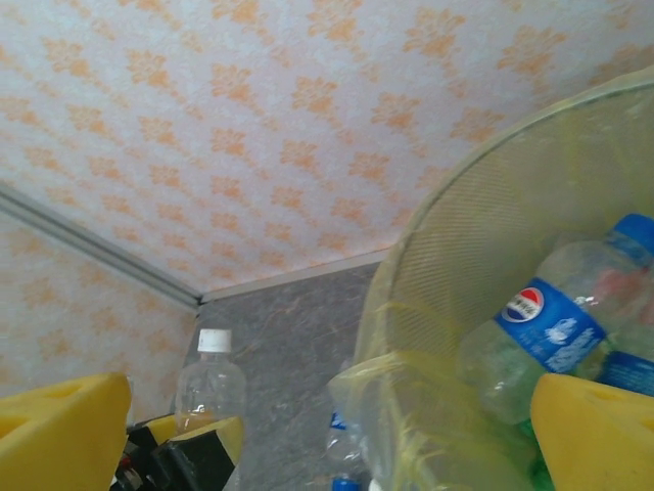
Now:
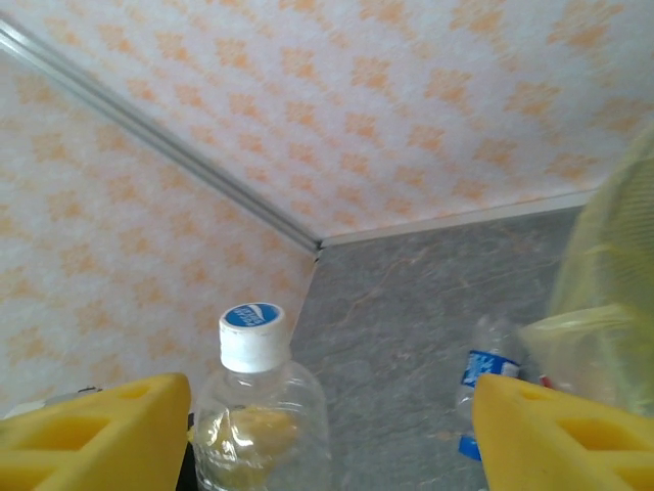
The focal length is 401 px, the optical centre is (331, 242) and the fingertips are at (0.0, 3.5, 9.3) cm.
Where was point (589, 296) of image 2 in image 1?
[378, 346]
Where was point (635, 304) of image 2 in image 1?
[419, 348]
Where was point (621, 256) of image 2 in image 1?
[404, 310]
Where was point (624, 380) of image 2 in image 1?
[397, 413]
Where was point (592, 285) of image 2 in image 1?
[381, 337]
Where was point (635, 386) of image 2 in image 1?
[403, 417]
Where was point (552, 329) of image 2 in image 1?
[351, 378]
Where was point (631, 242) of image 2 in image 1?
[412, 298]
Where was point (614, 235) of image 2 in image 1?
[397, 294]
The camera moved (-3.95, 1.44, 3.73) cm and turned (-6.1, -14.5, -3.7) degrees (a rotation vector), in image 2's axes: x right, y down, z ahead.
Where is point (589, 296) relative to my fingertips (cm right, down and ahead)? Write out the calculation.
In image 1: (378, 346)
Lens distortion: small
Corrected for the turn = (378, 346) rotated by (6.1, 14.5, 3.7) degrees = (478, 313)
Shift in x = 478 - 589 = -111 px
Pixels from centre = 478 - 331 = 147 px
Depth = (focal length · move right - pixels from centre · move ahead) / shift = (401 · (-3.95) - 147 · 3.73) / (-111) = (-1583.95 - 548.31) / (-111) = -2132.26 / (-111) = 19.2 cm
Right of the camera = (x - centre x) · depth / focal length = (589 - 331) · 19.2 / 401 = 12.4 cm
Down from the camera = (y - centre y) · depth / focal length = (296 - 242) · 19.2 / 401 = 2.6 cm
Offset = (right, down, depth) - fingertips = (12.4, 2.6, 19.2) - (0.0, 3.5, 9.3) = (12.4, -0.9, 9.9) cm
If I closed now, would that point be between the fingertips? no
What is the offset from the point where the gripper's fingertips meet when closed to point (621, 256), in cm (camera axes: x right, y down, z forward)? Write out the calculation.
In image 1: (404, 310)
Lens distortion: small
Corrected for the turn = (404, 310) rotated by (6.1, 14.5, 3.7) degrees = (511, 279)
Shift in x = 511 - 621 = -110 px
Pixels from centre = 511 - 331 = 180 px
Depth = (focal length · move right - pixels from centre · move ahead) / shift = (401 · (-3.95) - 180 · 3.73) / (-110) = (-1583.95 - 671.4) / (-110) = -2255.35 / (-110) = 20.5 cm
Right of the camera ≈ 15.1 cm
Down from the camera ≈ 0.7 cm
Offset = (right, down, depth) - fingertips = (15.1, 0.7, 20.5) - (0.0, 3.5, 9.3) = (15.1, -2.8, 11.2) cm
If I closed now, would that point be between the fingertips? no
